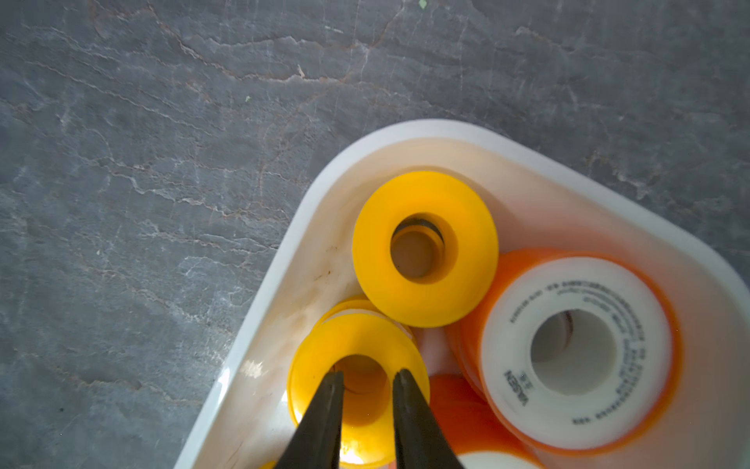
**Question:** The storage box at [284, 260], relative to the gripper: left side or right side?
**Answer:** That's left.

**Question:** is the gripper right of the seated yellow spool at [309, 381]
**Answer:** yes

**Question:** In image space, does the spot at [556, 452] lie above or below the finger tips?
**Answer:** In the picture, the spot at [556, 452] is below the finger tips.

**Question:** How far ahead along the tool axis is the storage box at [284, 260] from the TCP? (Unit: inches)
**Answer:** About 0.5 in, forward only.

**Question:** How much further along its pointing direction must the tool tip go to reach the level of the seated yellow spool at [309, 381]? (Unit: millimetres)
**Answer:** Close to 8 mm.

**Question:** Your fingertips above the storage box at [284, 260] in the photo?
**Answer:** No.

